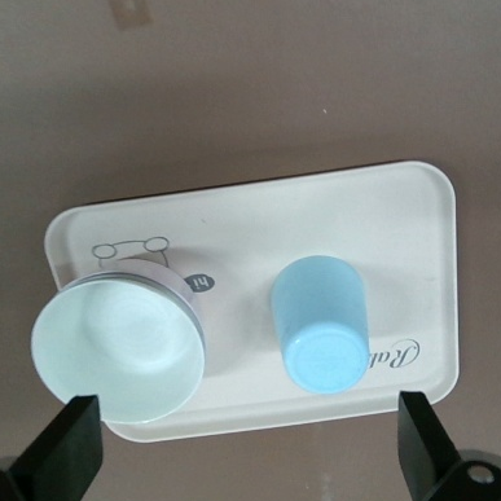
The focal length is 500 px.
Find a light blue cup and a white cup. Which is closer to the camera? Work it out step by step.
Light blue cup: at (319, 294), depth ≈ 34.6 cm
White cup: at (117, 337), depth ≈ 39.3 cm
Compare the depths: 34.6 < 39.3
Closer: light blue cup
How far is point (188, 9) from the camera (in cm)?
32.6
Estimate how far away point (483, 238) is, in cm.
38.8
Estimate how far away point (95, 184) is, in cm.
36.6
